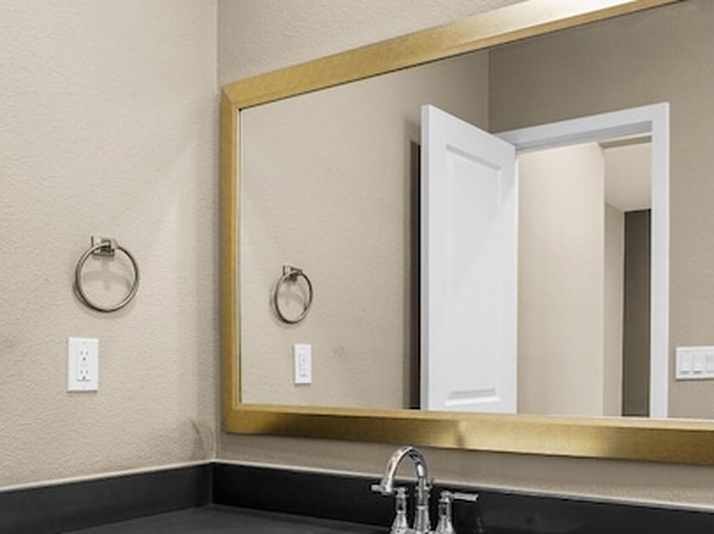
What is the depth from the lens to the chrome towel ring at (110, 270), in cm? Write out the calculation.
Opposite edges: (105, 237), (105, 316)
True span across the line of sight: about 16.7 cm
Span in the image = 316 - 237 = 79 px
Focal length: about 880 px
Depth = focal length * true span / span in the image = 880 * 16.7 / 79 = 186.0 cm
